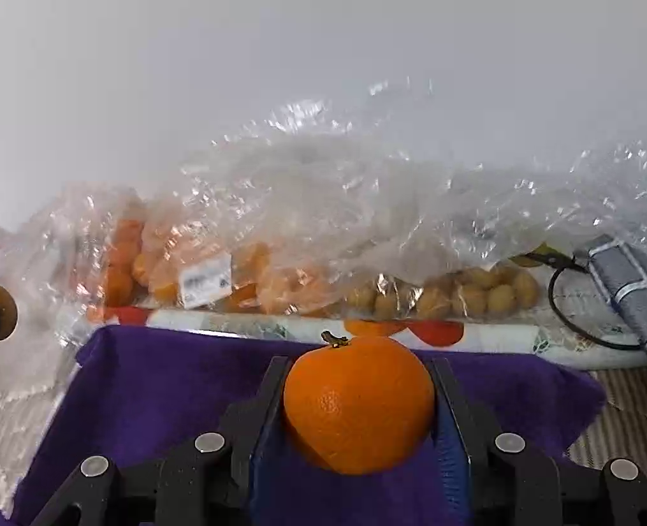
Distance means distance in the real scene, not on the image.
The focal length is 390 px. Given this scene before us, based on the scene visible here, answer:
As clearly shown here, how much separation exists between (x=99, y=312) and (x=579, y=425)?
1.273ft

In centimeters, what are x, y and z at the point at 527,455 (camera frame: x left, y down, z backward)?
(-4.2, 4.1, -6.7)

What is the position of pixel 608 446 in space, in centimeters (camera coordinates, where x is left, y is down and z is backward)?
(-18.2, 12.1, -18.4)

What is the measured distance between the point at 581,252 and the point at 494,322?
9.1cm

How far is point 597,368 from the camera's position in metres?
0.220

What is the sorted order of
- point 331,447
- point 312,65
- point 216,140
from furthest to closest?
1. point 216,140
2. point 312,65
3. point 331,447

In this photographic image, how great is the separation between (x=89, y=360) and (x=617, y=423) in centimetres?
39.2

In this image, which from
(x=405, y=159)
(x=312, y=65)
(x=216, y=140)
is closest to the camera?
(x=405, y=159)

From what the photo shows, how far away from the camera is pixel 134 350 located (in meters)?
0.281

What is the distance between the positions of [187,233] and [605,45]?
0.410 m

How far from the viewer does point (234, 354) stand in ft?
0.863

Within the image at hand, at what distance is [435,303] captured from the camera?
281 millimetres

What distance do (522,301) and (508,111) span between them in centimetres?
15.8

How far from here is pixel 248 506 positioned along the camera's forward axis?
0.214 ft

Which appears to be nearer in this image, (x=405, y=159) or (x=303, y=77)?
(x=405, y=159)

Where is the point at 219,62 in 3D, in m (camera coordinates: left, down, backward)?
(0.096, -0.178, -0.310)

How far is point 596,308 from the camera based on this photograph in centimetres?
24.2

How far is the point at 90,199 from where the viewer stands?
356mm

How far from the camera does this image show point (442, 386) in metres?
0.097

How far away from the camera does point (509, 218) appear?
0.231 meters

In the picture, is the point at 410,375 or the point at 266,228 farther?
the point at 266,228

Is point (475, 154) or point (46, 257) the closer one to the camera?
point (475, 154)

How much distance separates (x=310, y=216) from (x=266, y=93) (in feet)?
0.387
